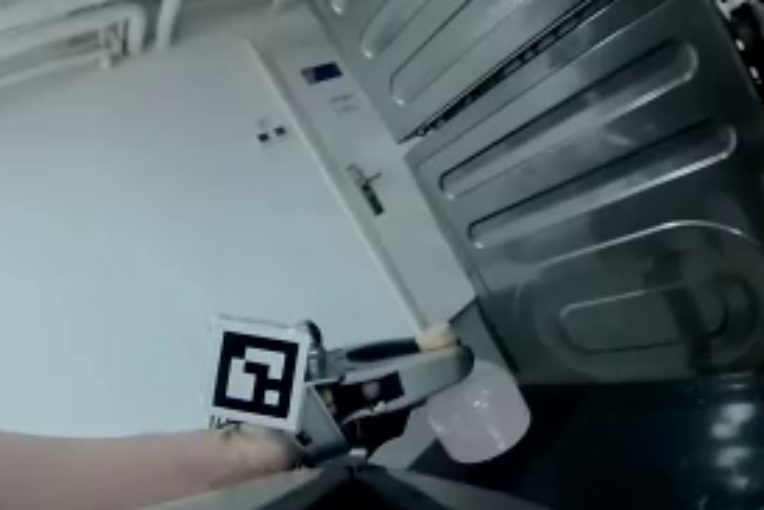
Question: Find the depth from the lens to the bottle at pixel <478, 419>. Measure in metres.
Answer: About 0.315 metres from the camera.

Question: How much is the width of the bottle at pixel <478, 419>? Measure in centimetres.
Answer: About 7.8 centimetres.

